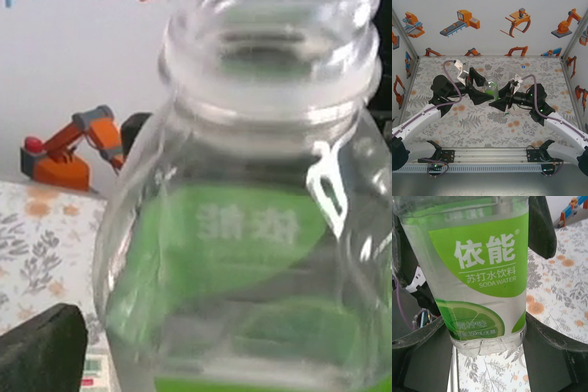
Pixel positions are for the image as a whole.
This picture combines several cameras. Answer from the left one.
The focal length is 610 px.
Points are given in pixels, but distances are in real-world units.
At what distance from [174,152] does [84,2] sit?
2.164ft

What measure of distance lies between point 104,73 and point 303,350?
2.286ft

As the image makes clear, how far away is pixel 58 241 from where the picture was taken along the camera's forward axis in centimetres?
70.4

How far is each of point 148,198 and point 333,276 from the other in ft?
0.123

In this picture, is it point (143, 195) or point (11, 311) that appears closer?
point (143, 195)

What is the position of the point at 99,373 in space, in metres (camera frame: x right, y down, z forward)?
(-0.076, 0.141, 0.481)

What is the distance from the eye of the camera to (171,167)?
0.114m

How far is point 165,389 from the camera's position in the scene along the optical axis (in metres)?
0.116

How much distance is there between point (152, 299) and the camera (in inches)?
4.46

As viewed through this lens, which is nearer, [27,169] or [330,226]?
[330,226]

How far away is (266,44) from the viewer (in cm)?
10.9

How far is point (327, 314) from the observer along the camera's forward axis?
0.111m

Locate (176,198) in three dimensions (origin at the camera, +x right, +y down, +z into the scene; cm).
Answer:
(-0.3, 0.1, 11.4)

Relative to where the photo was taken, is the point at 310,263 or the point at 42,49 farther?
the point at 42,49

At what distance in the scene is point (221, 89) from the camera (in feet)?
0.357

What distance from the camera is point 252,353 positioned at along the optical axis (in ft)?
0.367

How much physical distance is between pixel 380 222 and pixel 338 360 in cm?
2.7
